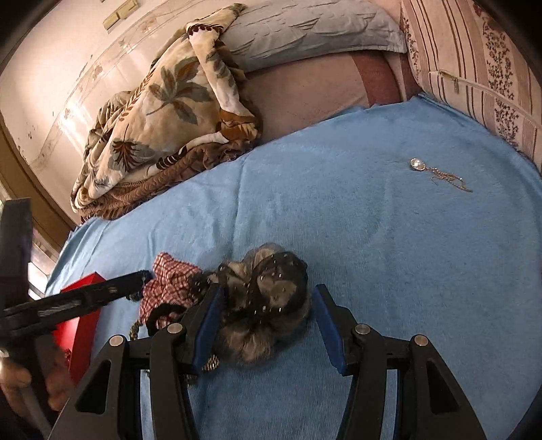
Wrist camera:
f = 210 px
Query: In terms of distance from the camera, by what margin does the point at (260,96) exceed the point at (216,363)?
Result: around 23 cm
Query: Tell me whether the point at (342,201) is closer to the camera than the grey-black sequinned scrunchie @ (271,298).
Result: nope
Query: What distance separates the point at (189,242) from the camera?
Result: around 27 cm
Query: Quick check: how far is the point at (260,96) from the grey-black sequinned scrunchie @ (271,298)?
Result: around 40 cm
Query: distance camera the point at (339,319)
Result: around 8 cm
Query: how far away is the point at (189,242) from the point at (216,363)
Result: around 18 cm
Query: Depth reading at the point at (313,286)?
Result: around 16 cm
Query: Say whether the point at (393,300) is located less than 30 cm from the camera that shot this.
Result: yep
